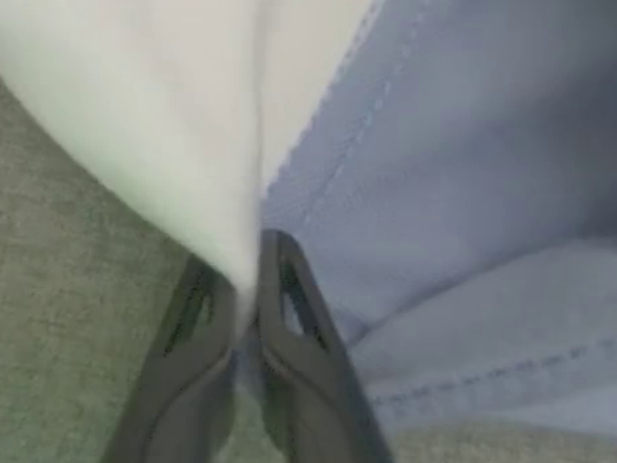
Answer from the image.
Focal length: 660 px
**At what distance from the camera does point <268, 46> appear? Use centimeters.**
10.7 centimeters

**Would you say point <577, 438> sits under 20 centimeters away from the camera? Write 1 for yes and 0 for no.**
1

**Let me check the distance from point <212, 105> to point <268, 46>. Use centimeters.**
1.6 centimeters

